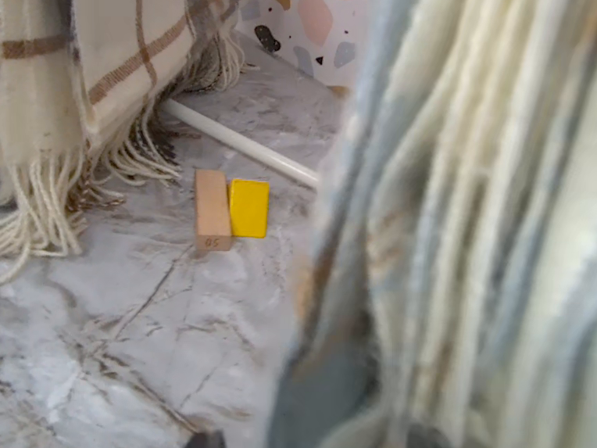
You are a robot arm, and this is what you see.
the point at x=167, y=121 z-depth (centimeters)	49.3
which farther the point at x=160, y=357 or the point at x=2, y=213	point at x=2, y=213
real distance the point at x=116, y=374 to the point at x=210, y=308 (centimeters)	6.9
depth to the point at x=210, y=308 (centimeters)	35.6
